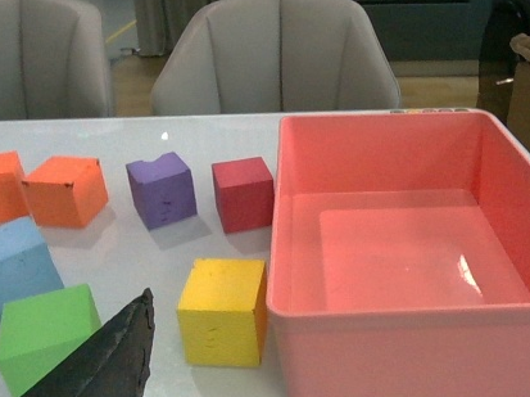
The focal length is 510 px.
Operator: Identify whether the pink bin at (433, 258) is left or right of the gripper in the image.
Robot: Right.
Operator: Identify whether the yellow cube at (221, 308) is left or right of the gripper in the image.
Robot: Left.
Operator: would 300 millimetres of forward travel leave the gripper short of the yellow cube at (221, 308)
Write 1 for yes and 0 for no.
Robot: 0
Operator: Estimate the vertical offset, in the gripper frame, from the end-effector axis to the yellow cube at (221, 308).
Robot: Down: 20 centimetres.
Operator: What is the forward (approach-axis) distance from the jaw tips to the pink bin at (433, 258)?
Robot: Roughly 34 centimetres.
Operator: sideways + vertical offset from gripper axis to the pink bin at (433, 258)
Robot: Right: 12 centimetres, down: 26 centimetres.
